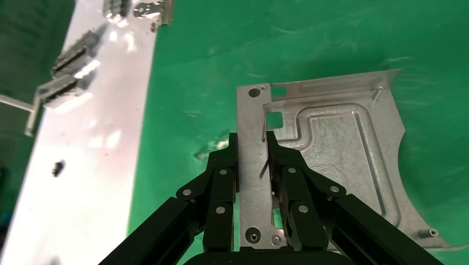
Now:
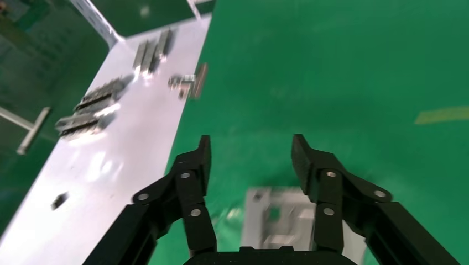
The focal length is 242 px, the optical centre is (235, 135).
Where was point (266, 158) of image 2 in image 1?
[255, 73]
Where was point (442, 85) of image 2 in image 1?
out of view
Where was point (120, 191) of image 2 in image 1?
[114, 149]
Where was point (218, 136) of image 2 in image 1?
[196, 60]
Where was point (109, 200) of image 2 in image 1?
[104, 159]
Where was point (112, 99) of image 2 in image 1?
[88, 55]
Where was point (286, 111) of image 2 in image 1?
[275, 14]
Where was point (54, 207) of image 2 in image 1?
[54, 174]
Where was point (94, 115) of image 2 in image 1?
[75, 76]
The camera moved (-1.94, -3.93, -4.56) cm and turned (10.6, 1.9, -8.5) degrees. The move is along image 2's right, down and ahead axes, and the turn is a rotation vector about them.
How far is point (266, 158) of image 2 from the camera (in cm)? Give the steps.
Match in image 1: (255, 73)
Lens distortion: small
Corrected for the turn = (255, 73) rotated by (-10.6, -1.9, 8.5) degrees = (252, 122)
Disparity in y = 122 - 158 = -36 px
Pixels from centre = 122 - 135 = -13 px
Depth = (focal length * move down - pixels from centre * move ahead) / disparity = (242 * (-3.93) - (-13) * (-4.56)) / (-36) = (-951.06 - 59.28) / (-36) = -1010.34 / (-36) = 28.1 cm
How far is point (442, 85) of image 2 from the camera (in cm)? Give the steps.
Match in image 1: out of view, so can't triangulate
Estimated depth ~ 25.9 cm
